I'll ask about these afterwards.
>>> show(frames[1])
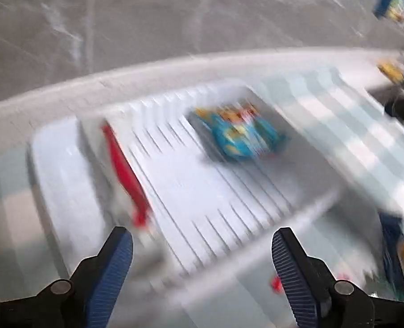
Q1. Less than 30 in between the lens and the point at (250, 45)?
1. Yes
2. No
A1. 1. Yes

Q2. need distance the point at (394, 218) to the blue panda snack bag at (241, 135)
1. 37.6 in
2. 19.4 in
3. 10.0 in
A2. 3. 10.0 in

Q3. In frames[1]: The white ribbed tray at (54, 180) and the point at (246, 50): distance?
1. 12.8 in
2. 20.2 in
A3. 1. 12.8 in

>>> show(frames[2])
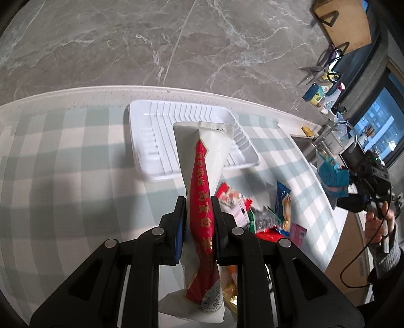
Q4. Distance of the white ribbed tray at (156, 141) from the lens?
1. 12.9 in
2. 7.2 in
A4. 1. 12.9 in

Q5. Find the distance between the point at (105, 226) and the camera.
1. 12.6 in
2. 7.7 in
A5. 2. 7.7 in

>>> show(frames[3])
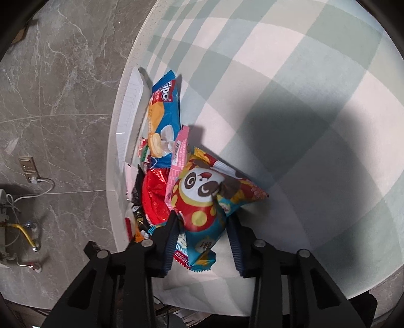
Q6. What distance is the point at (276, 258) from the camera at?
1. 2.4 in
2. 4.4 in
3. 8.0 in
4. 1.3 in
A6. 1. 2.4 in

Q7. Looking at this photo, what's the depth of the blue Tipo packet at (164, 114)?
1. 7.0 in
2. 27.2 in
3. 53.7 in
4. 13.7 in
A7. 1. 7.0 in

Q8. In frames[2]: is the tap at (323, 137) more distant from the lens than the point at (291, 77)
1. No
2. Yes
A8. 2. Yes

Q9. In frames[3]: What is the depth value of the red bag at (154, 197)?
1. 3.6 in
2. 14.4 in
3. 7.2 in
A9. 3. 7.2 in

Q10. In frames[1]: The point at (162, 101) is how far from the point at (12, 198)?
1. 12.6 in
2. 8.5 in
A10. 2. 8.5 in

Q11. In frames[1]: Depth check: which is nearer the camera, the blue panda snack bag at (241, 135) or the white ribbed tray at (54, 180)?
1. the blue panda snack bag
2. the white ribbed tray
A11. 2. the white ribbed tray

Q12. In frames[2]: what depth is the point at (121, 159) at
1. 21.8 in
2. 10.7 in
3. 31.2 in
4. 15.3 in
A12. 2. 10.7 in

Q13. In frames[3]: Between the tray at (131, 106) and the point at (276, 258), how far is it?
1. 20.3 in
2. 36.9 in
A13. 1. 20.3 in

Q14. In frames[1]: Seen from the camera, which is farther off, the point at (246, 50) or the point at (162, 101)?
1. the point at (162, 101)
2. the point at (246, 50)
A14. 2. the point at (246, 50)

